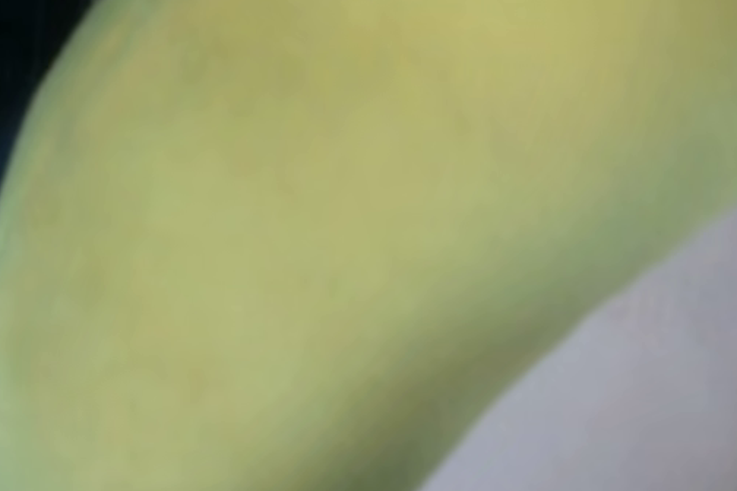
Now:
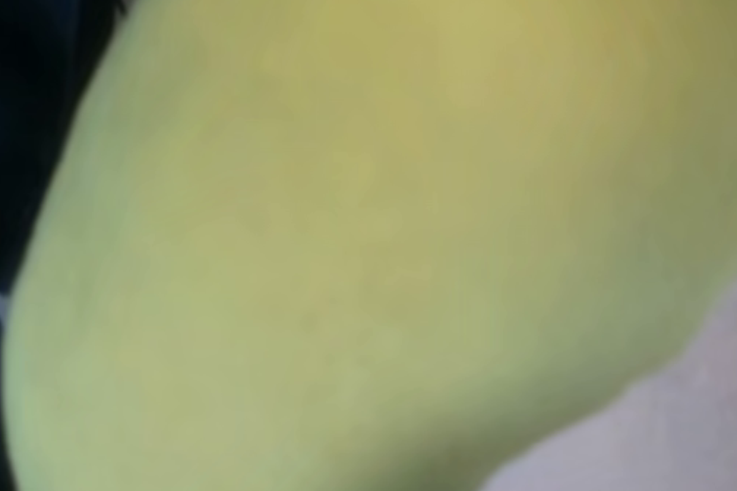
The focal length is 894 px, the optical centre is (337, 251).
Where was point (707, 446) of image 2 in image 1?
out of view
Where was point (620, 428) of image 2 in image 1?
[682, 293]
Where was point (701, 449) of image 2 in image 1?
out of view
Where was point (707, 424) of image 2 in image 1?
out of view
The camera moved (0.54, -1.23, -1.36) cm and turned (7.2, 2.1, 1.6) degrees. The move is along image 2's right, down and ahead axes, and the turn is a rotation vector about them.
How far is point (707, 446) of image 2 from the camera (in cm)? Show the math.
Match in image 1: out of view, so can't triangulate
Estimated depth ≈ 28.7 cm
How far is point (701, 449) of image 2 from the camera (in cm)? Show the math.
Match in image 1: out of view, so can't triangulate
Estimated depth ≈ 28.8 cm
